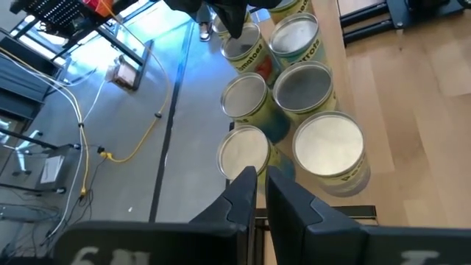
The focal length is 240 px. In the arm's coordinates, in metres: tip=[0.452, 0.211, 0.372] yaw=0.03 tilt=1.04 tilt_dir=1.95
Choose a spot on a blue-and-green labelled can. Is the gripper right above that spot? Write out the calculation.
Blue-and-green labelled can: at (249, 106)
Where the gripper would land: (362, 260)
Error right in the picture ≈ -0.061 m
Error up in the picture ≈ 0.155 m
Picture right, in the arm's axes = (cos(yaw), sin(yaw)) = (cos(0.03), sin(0.03)) = (1.000, 0.030)
Picture up, in the arm's axes = (-sin(yaw), cos(yaw)) = (-0.030, 1.000)
Move = error right × picture right + error up × picture up = -0.061 × (1.000, 0.030) + 0.155 × (-0.030, 1.000) = (-0.066, 0.153) m
Target = tip + move = (0.452, 0.211) + (-0.066, 0.153) = (0.386, 0.364) m
Length of the move = √((-0.066)² + 0.153²) = 0.167 m
Lined up (within 0.02 m)? 0.167 ≥ 0.02, so no
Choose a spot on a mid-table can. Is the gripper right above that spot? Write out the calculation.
Mid-table can: at (305, 96)
Where the gripper would land: (362, 260)
Error right in the picture ≈ 0.008 m, after correcting for the viewing angle (in raw pixels, the point is left of the landing spot)
Error up in the picture ≈ 0.140 m
Picture right, in the arm's axes = (cos(yaw), sin(yaw)) = (cos(0.03), sin(0.03)) = (1.000, 0.030)
Picture up, in the arm's axes = (-sin(yaw), cos(yaw)) = (-0.030, 1.000)
Move = error right × picture right + error up × picture up = 0.008 × (1.000, 0.030) + 0.140 × (-0.030, 1.000) = (0.004, 0.140) m
Target = tip + move = (0.452, 0.211) + (0.004, 0.140) = (0.456, 0.351) m
Length of the move = √(0.004² + 0.140²) = 0.140 m
Lined up (within 0.02 m)? 0.140 ≥ 0.02, so no
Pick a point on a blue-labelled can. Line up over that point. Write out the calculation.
Blue-labelled can: at (246, 149)
Where the gripper would land: (362, 260)
Error right in the picture ≈ -0.069 m
Error up in the picture ≈ 0.095 m
Picture right, in the arm's axes = (cos(yaw), sin(yaw)) = (cos(0.03), sin(0.03)) = (1.000, 0.030)
Picture up, in the arm's axes = (-sin(yaw), cos(yaw)) = (-0.030, 1.000)
Move = error right × picture right + error up × picture up = -0.069 × (1.000, 0.030) + 0.095 × (-0.030, 1.000) = (-0.072, 0.093) m
Target = tip + move = (0.452, 0.211) + (-0.072, 0.093) = (0.380, 0.304) m
Length of the move = √((-0.072)² + 0.093²) = 0.118 m
Already lined up (within 0.02 m)? 0.118 ≥ 0.02, so no
